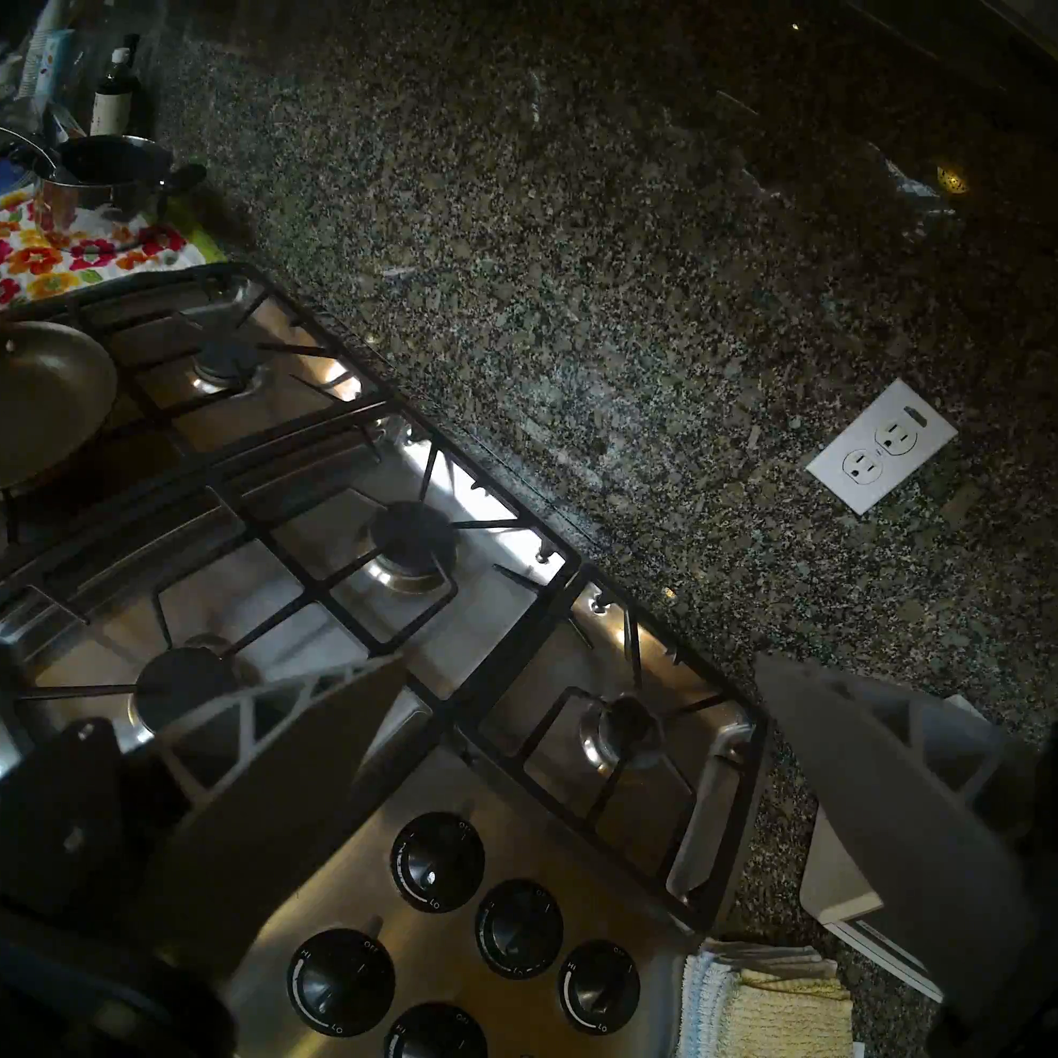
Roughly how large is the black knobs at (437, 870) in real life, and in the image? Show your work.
True size ≈ 6.8 cm
Endpoints: (437, 811), (437, 913)
Size in the image = 913 - 811 = 102 px
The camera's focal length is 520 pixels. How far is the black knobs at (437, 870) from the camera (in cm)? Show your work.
Depth = focal length · true size / size in the image = 520 · 6.8 / 102 = 34.7 cm
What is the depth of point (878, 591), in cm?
49.8
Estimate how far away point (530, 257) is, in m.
0.51
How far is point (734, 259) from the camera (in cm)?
42.6
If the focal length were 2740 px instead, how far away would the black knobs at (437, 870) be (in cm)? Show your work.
Depth = focal length · true size / size in the image = 2740 · 6.8 / 102 = 182.7 cm
